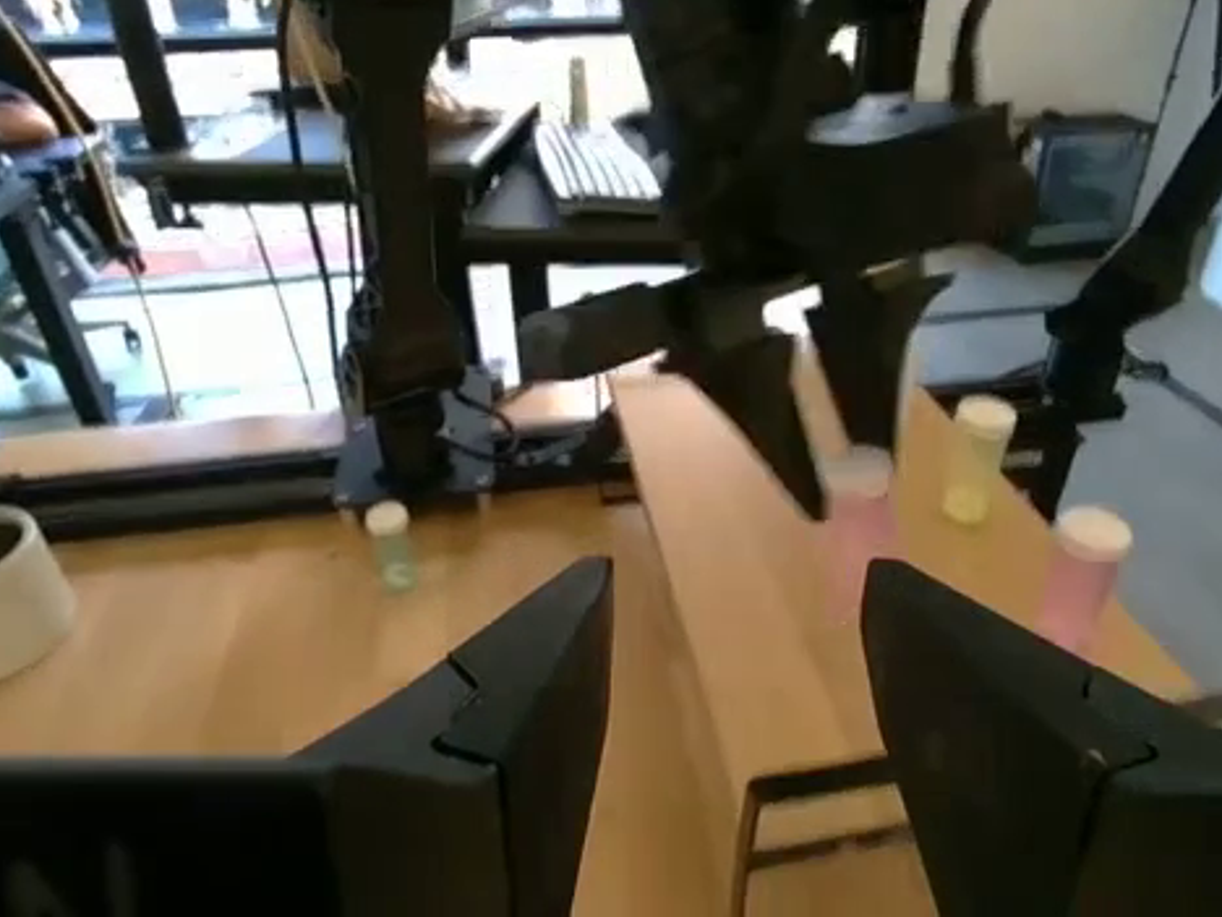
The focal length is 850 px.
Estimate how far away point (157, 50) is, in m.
1.030
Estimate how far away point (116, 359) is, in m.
2.619
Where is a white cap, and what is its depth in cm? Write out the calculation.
Location: (1095, 536)
Edges: (1058, 535), (1131, 535)
Apparent size = 1131 − 1058 = 73 px
Physical size ≈ 2.7 cm
Depth = focal length × physical size ÷ apparent size = 850 × 2.7 ÷ 73 = 31.4 cm
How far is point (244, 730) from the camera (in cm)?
50.4
